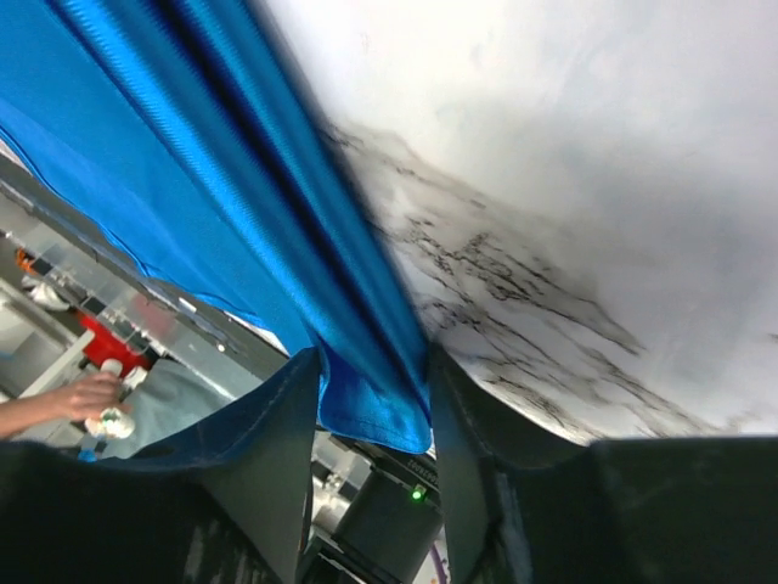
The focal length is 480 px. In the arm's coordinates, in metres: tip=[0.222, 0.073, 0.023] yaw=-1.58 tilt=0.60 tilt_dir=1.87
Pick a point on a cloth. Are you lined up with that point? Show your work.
Cloth: at (158, 114)
Where the gripper would land if lowered straight down: (394, 327)
Offset right in the image ~ -0.035 m
Offset up in the image ~ 0.083 m
Image right, in the arm's axes = (cos(yaw), sin(yaw)) = (cos(-1.58), sin(-1.58)) = (-0.009, -1.000)
Image up, in the arm's axes = (-sin(yaw), cos(yaw)) = (1.000, -0.009)
Move = offset right * image right + offset up * image up = -0.035 * (-0.009, -1.000) + 0.083 * (1.000, -0.009) = (0.083, 0.034) m
Goal = tip + move = (0.222, 0.073) + (0.083, 0.034) = (0.305, 0.107) m
Distance to move = sqrt(0.083**2 + 0.034**2) = 0.090 m
Lined up (within 0.02 m)? 0.090 >= 0.02, so no
